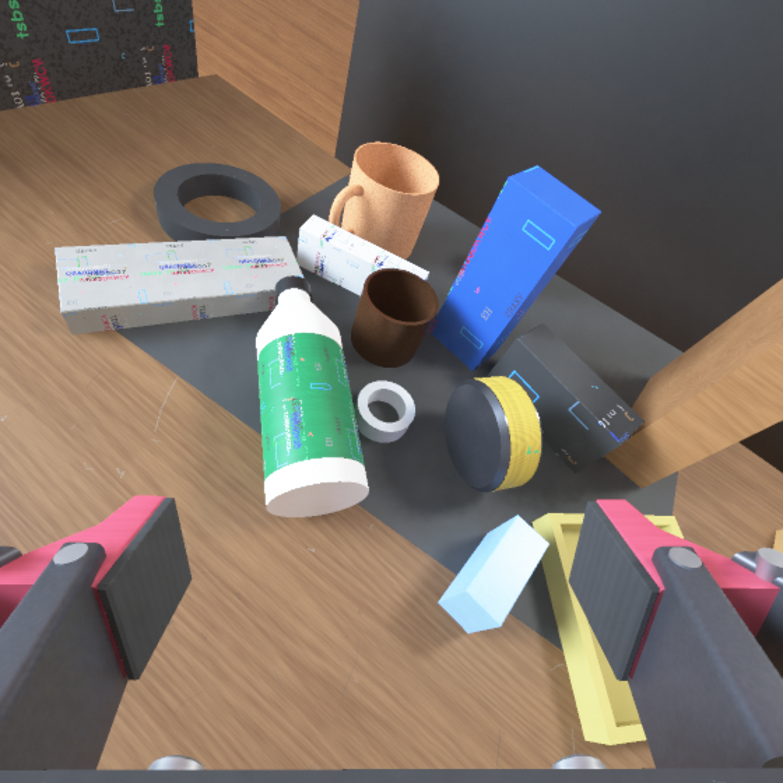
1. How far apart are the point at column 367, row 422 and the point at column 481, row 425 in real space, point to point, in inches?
3 inches
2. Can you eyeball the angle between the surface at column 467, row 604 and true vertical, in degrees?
1°
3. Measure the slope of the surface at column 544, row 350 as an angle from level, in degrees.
0°
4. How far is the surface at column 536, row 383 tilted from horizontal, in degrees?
90°
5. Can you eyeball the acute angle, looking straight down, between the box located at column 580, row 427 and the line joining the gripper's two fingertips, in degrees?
51°
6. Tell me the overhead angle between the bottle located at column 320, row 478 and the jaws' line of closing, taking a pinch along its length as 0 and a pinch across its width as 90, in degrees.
78°
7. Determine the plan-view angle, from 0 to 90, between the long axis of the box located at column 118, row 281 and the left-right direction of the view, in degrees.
24°
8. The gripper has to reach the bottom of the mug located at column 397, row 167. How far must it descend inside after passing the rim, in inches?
3 inches
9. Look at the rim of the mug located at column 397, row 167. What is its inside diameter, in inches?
3 inches
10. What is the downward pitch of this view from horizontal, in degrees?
53°
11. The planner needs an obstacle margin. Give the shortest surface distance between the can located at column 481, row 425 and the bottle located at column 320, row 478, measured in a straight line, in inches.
3 inches
